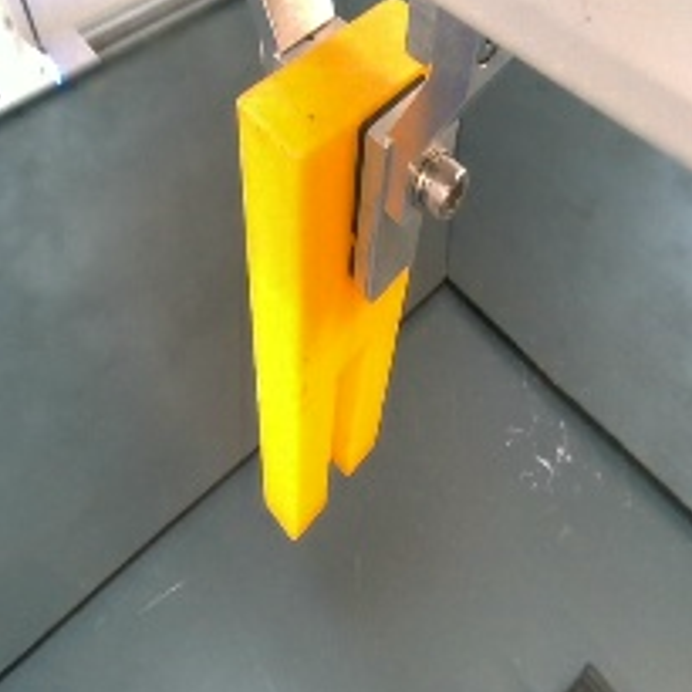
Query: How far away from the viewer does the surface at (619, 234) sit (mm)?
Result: Its depth is about 377 mm.
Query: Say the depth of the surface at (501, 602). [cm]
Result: Close to 32.8 cm.
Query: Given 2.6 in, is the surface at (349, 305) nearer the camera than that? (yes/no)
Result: no
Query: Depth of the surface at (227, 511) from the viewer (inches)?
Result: I'd estimate 14.0 in.
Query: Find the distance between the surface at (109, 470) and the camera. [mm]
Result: That's 322 mm.
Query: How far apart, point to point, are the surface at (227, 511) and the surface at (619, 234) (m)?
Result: Around 0.305 m, point to point.
